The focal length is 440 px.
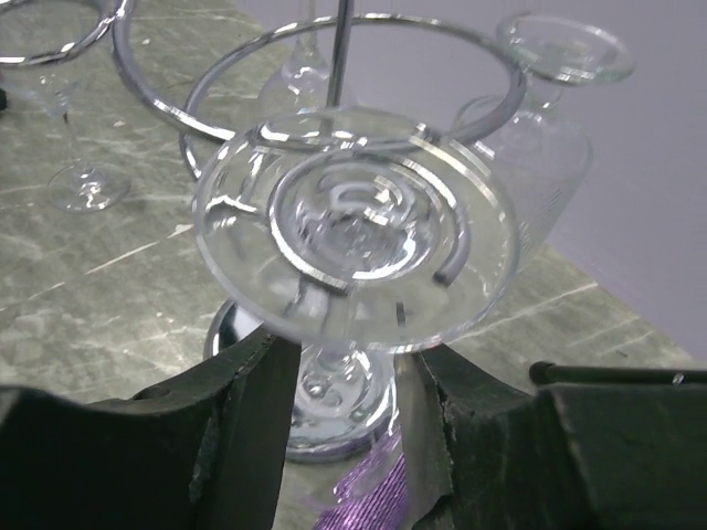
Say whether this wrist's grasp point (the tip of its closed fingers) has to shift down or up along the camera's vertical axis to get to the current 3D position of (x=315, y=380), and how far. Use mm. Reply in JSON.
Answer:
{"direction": "down", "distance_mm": 62}

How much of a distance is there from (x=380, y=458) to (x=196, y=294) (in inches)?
7.66

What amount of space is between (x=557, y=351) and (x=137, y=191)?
0.41 meters

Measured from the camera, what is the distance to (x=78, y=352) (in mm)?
308

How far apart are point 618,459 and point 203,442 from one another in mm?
52

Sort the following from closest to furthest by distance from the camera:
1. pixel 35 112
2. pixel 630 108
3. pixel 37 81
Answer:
pixel 37 81, pixel 630 108, pixel 35 112

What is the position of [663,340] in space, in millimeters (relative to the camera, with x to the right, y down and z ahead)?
(274, 71, 391)

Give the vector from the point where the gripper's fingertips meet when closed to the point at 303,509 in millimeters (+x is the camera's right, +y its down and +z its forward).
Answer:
(-31, 135, 118)

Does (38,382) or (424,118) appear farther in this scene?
(424,118)

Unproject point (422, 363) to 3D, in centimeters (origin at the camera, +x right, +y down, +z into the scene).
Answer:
(1.3, 2.2, 9.4)

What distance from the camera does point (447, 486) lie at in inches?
2.45

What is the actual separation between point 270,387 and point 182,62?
589 mm

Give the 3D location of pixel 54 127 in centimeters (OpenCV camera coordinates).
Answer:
(-32.4, -14.2, 45.3)

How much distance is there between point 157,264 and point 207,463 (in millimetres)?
338

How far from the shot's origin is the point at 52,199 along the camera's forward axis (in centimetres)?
39.0

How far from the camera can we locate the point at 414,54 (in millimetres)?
479

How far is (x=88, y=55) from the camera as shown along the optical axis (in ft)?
1.78

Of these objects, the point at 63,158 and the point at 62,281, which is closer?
the point at 62,281

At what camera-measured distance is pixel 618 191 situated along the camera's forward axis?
0.38m

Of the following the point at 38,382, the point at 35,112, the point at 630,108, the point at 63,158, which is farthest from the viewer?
the point at 35,112

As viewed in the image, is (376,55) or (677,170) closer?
(677,170)

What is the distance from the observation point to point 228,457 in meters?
0.07

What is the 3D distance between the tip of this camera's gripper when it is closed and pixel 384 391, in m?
0.18

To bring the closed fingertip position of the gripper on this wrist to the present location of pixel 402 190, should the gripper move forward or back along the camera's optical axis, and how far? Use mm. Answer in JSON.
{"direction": "back", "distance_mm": 42}

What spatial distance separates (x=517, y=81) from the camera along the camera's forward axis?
16.1 centimetres

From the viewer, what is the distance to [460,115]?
1.475 ft

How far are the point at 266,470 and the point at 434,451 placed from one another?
50 mm
